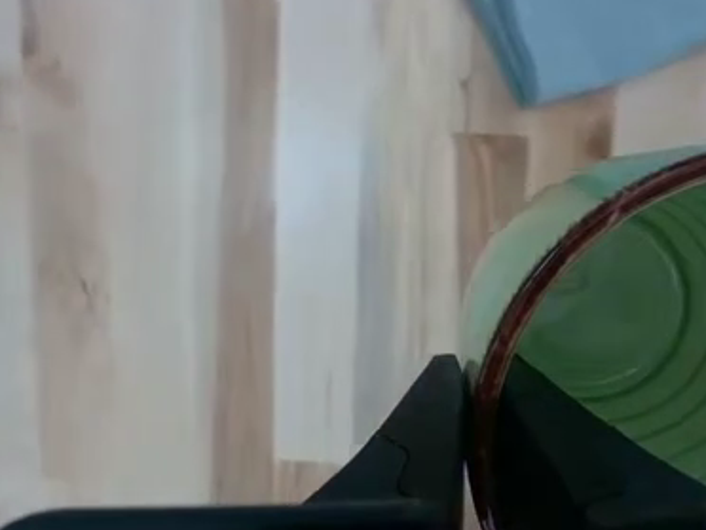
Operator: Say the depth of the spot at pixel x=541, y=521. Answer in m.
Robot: It's roughly 0.068 meters from the lens.
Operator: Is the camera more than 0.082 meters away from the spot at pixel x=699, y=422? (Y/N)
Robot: Y
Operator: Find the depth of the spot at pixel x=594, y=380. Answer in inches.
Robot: About 6.7 inches.
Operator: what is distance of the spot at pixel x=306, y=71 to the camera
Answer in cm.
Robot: It's roughly 32.4 centimeters from the lens.
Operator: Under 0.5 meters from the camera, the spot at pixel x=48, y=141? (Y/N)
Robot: Y
